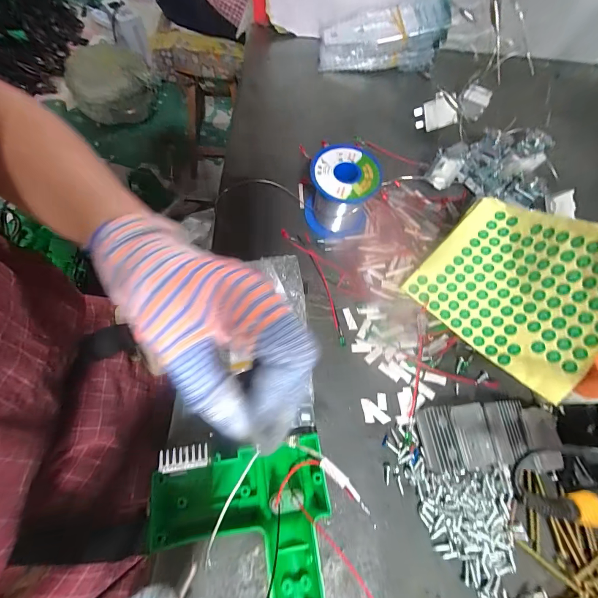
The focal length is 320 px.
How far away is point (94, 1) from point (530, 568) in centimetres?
299.9

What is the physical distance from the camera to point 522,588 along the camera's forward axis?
0.227 meters

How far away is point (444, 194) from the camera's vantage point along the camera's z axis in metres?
0.364

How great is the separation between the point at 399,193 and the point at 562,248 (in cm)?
16.0

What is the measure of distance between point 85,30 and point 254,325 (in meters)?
2.520

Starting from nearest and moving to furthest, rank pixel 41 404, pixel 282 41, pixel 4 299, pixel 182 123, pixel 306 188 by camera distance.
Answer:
pixel 4 299
pixel 41 404
pixel 306 188
pixel 282 41
pixel 182 123

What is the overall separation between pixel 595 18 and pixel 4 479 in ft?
2.643

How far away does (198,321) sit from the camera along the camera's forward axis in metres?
0.150

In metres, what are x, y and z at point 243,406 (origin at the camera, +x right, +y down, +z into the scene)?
(-0.027, 0.052, 0.153)

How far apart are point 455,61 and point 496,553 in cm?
58.2

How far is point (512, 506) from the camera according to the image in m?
0.243

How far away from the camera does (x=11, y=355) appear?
0.641 ft

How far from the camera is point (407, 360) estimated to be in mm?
282

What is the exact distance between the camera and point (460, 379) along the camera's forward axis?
280 mm

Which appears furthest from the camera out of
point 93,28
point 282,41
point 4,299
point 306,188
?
point 93,28

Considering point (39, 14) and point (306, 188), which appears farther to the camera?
point (39, 14)

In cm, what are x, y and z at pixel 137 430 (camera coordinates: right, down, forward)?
(-16.8, 13.6, 32.9)

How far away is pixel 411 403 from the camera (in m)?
0.269

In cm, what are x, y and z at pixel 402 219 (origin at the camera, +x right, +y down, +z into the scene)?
(11.1, -8.6, 34.0)

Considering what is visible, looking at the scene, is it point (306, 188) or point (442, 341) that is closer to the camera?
point (442, 341)

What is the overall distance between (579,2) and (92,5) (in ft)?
8.722

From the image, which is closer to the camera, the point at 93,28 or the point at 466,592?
the point at 466,592

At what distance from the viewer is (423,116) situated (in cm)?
39.3
